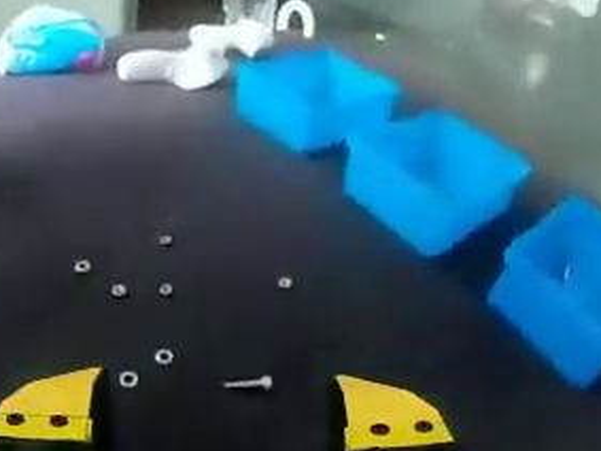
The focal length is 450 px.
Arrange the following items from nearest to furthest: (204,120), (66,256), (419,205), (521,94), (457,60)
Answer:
1. (66,256)
2. (419,205)
3. (204,120)
4. (521,94)
5. (457,60)

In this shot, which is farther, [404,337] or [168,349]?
[404,337]

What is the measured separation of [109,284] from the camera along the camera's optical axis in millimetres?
265

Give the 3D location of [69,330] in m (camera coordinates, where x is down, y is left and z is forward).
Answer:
(0.064, 0.130, 0.230)

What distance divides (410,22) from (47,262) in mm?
664

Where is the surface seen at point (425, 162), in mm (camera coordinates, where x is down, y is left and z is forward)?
(-63, -135, 466)

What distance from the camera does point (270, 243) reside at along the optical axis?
1.084ft

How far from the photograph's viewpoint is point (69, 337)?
0.745 ft

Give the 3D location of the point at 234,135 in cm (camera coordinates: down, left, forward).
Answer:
(-9.1, 6.6, 44.7)

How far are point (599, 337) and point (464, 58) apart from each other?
0.516 meters

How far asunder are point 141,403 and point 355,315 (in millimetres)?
145

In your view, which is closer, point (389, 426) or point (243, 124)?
point (389, 426)

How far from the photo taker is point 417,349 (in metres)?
0.278

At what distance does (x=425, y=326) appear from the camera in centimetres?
29.5

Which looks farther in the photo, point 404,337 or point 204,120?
point 204,120

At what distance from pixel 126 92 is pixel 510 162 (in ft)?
1.409

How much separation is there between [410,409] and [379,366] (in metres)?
0.179

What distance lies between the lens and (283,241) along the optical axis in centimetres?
33.5

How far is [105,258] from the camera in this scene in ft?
0.919

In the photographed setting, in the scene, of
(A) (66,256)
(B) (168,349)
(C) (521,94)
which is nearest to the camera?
(B) (168,349)

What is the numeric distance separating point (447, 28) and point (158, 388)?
25.76 inches

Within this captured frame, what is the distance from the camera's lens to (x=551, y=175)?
0.542 metres

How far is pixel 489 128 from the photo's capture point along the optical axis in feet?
2.031
